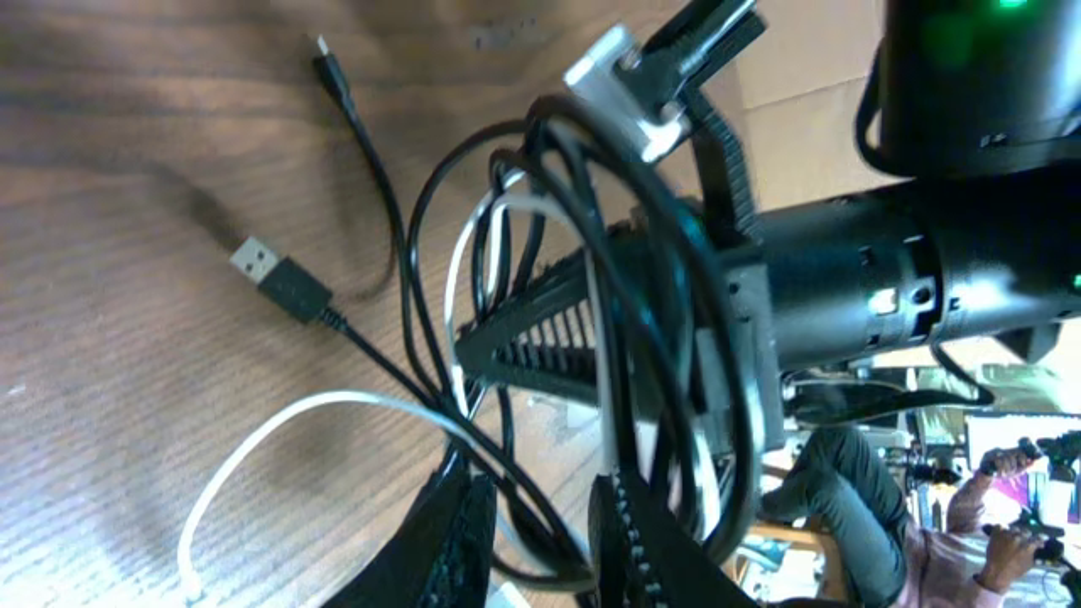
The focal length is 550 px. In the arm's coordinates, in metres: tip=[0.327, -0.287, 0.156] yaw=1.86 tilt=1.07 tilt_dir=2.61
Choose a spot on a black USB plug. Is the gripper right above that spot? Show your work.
Black USB plug: pixel (279, 276)
Where the gripper would land: (168, 449)
Error right in the picture ≈ 0.029 m
Error up in the picture ≈ 0.067 m
Picture right, in the arm's axes = (cos(yaw), sin(yaw)) = (cos(1.86), sin(1.86)) = (-0.285, 0.958)
Picture up, in the arm's axes = (-sin(yaw), cos(yaw)) = (-0.958, -0.285)
Move = error right × picture right + error up × picture up = 0.029 × (-0.285, 0.958) + 0.067 × (-0.958, -0.285) = (-0.072, 0.009) m
Goal = tip + move = (0.327, -0.287) + (-0.072, 0.009) = (0.255, -0.278) m
Distance to move = √((-0.072)² + 0.009²) = 0.073 m
Lined up (within 0.02 m)? 0.073 ≥ 0.02, so no
